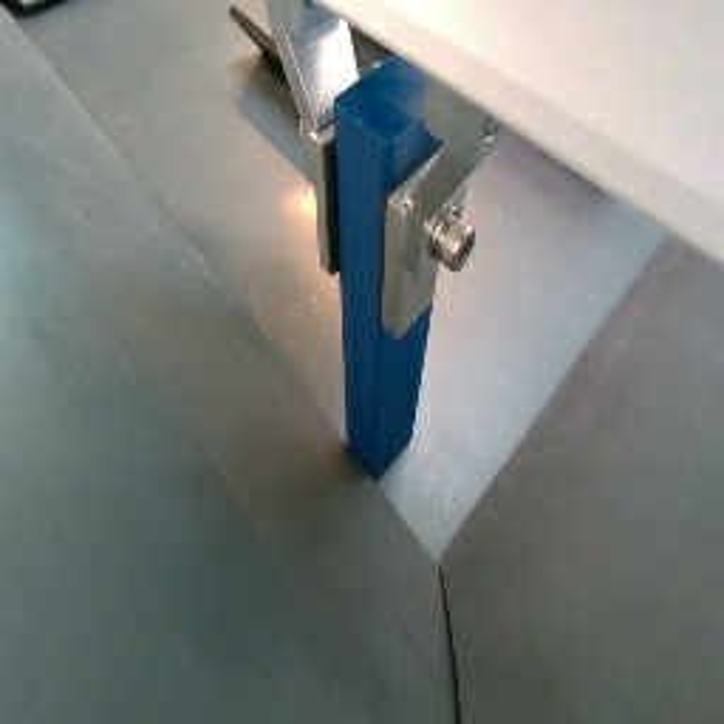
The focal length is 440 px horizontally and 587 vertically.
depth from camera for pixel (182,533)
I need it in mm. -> Maybe 132 mm.
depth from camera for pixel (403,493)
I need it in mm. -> Maybe 228 mm.
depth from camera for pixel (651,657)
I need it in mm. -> Maybe 127 mm.
